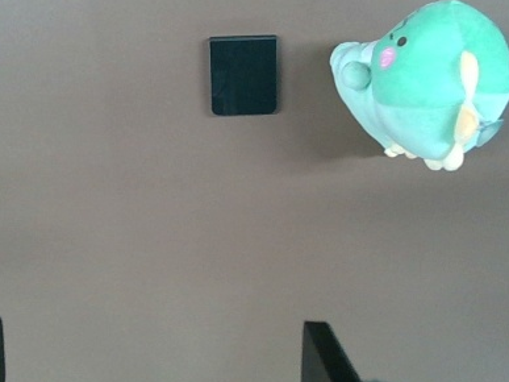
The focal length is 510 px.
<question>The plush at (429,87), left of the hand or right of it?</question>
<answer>Right</answer>
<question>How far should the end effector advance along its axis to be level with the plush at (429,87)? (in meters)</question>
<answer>0.222 m</answer>
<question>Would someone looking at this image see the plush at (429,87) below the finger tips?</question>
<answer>No</answer>
